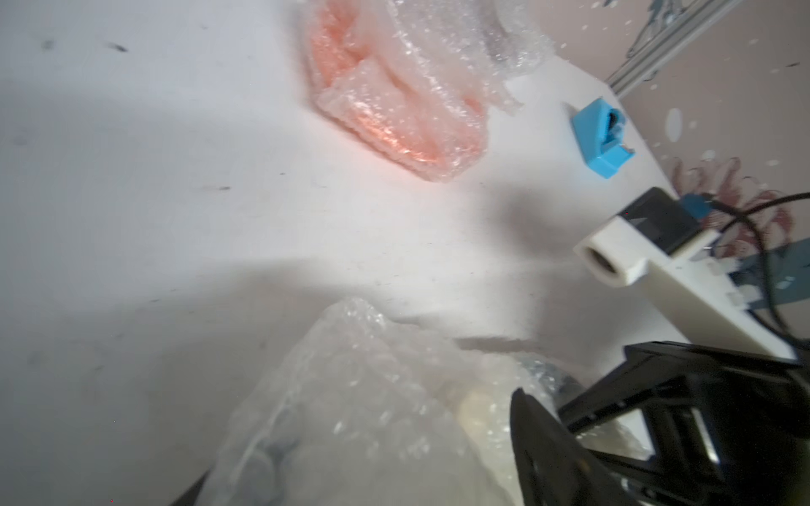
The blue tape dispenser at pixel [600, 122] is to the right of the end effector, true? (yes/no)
yes
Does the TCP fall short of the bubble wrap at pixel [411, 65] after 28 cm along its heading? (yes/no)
no
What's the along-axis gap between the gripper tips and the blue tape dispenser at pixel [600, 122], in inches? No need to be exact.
14
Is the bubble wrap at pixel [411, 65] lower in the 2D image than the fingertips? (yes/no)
no
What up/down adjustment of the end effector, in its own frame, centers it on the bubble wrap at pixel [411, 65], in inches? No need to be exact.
up by 4
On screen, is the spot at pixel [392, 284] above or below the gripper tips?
above
